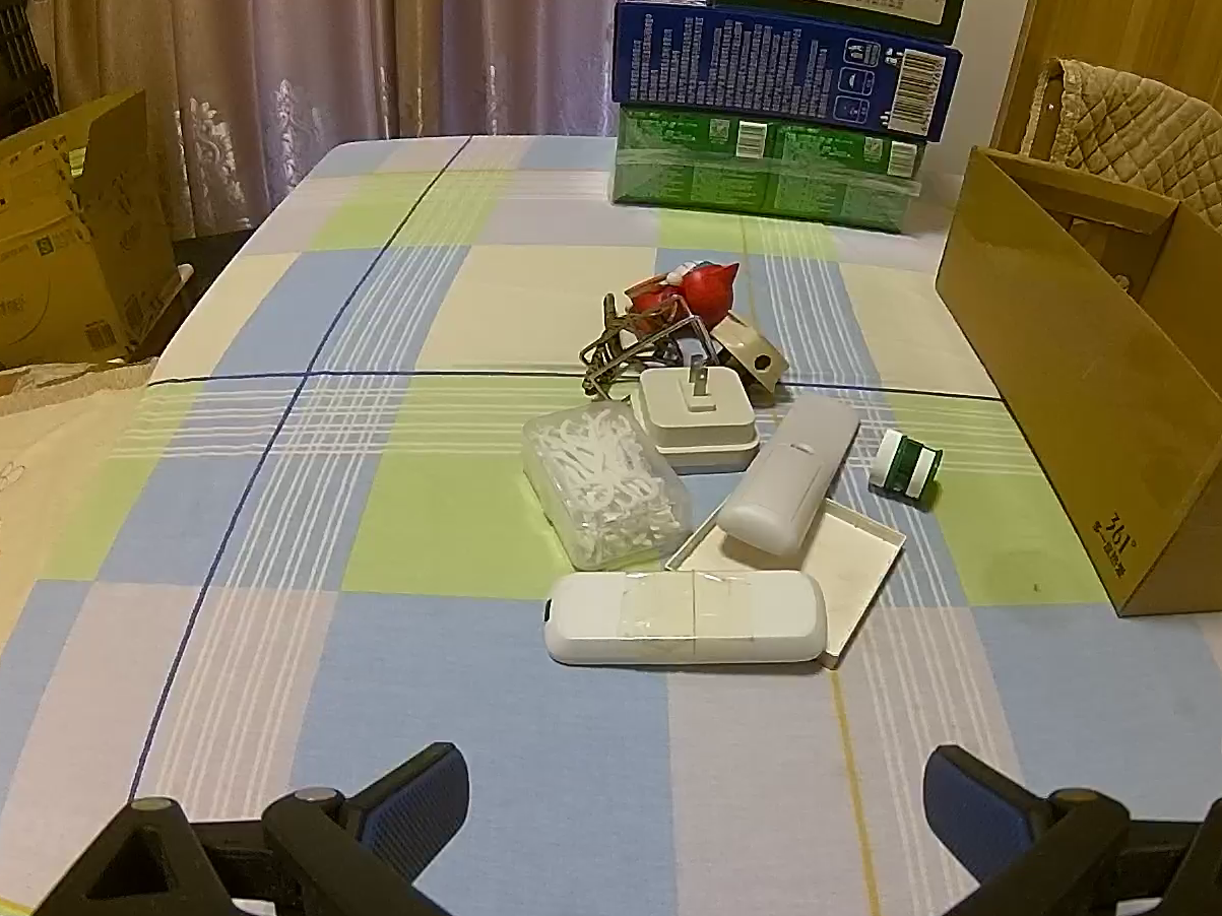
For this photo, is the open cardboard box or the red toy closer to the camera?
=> The open cardboard box, it seems.
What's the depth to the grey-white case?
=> The grey-white case sits about 0.359 m away.
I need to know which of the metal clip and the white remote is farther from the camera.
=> The farther one is the metal clip.
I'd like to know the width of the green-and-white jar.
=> About 0.034 m, judging by the image.
